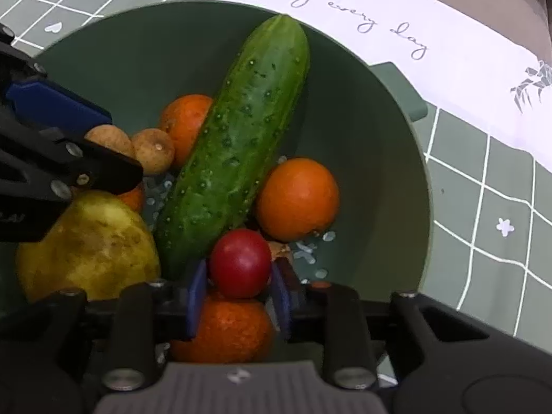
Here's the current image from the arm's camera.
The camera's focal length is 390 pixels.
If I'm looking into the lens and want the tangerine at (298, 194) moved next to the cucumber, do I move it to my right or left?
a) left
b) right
b)
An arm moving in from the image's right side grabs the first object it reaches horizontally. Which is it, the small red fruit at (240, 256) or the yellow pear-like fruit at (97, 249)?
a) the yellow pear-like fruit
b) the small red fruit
b)
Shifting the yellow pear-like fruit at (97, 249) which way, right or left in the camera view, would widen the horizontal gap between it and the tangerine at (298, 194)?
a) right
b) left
b)
